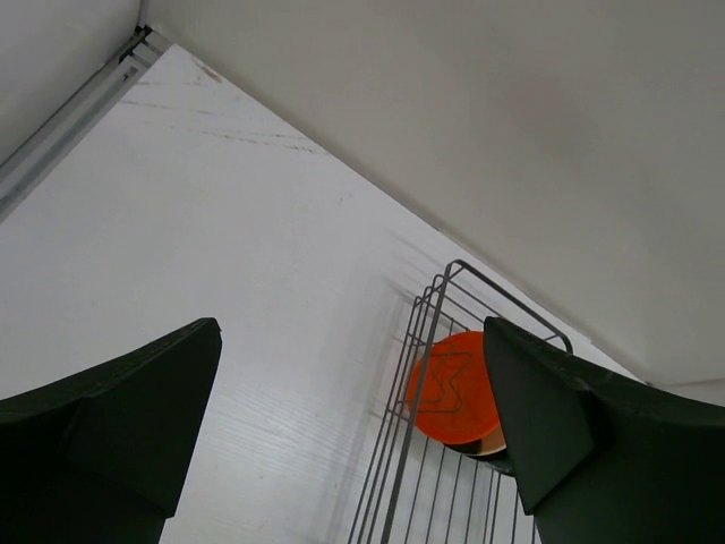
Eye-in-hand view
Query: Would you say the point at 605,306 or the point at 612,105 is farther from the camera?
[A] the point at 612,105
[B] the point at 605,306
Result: B
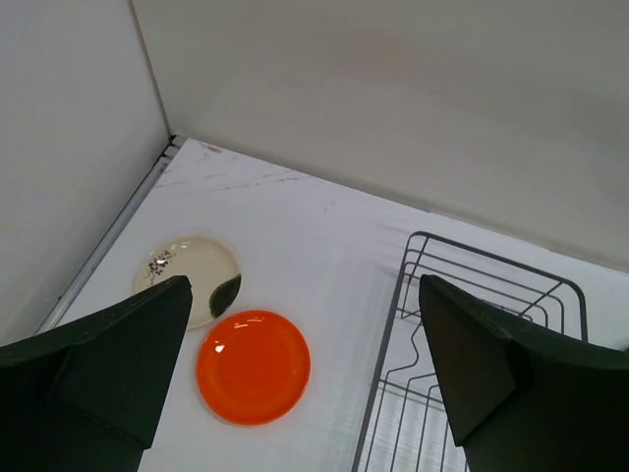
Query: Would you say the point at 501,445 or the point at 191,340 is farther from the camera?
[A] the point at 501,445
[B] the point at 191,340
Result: B
